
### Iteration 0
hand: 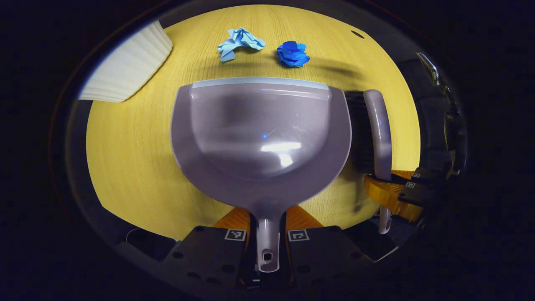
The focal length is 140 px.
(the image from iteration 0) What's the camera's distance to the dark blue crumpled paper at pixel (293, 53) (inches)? about 5.0in
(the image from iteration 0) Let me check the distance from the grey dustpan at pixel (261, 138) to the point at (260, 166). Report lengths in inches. about 1.5in

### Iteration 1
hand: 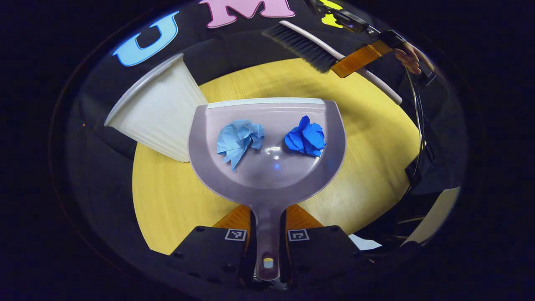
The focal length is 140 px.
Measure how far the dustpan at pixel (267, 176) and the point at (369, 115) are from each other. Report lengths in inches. about 12.7in
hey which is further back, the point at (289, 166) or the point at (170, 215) the point at (170, 215)
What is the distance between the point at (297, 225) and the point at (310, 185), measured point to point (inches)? about 2.2in
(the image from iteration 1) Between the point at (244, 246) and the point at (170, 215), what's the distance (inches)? about 12.5in
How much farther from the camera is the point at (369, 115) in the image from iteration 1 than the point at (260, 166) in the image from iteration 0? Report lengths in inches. 4.0in

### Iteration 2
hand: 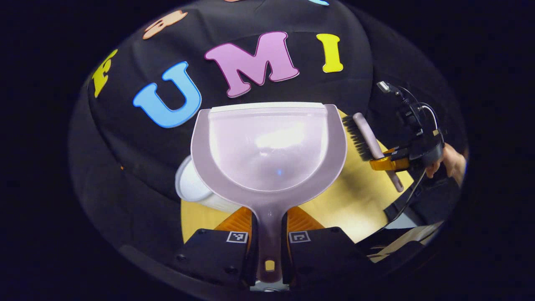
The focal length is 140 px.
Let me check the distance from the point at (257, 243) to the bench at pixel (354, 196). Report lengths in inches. about 13.6in
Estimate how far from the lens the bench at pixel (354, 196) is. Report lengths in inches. about 11.7in
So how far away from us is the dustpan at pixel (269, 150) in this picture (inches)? about 6.3in
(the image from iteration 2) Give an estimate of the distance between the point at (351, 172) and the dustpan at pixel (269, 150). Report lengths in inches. about 12.9in
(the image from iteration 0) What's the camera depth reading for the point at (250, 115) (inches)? about 6.1in
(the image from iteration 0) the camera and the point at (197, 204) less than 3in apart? no
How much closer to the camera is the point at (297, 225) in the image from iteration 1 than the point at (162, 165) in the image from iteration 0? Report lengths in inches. 2.9in
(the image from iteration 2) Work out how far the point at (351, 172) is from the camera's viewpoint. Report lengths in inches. about 13.9in
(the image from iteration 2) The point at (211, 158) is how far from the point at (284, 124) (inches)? about 3.9in
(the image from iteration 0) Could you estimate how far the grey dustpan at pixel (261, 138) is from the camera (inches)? about 6.2in
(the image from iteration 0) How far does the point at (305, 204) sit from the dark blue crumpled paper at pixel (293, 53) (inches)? about 10.1in
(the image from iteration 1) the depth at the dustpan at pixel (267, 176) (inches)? about 5.8in
